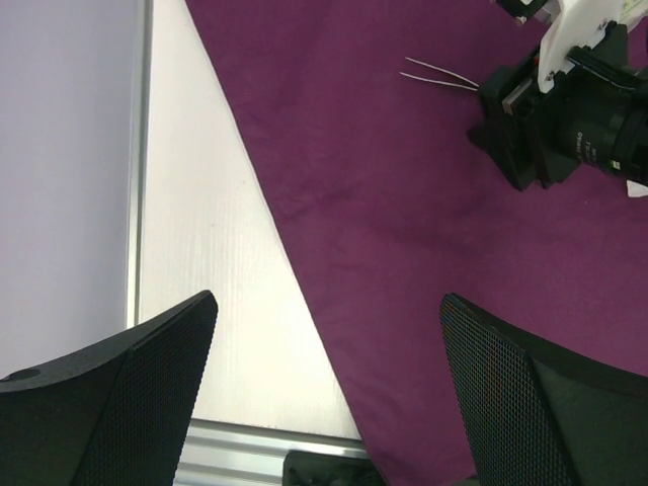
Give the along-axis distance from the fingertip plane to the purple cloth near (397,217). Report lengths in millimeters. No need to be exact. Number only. 177
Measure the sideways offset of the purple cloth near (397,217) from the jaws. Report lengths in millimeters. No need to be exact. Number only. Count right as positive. 62
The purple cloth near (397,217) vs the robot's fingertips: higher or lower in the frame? higher
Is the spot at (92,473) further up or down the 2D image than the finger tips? down
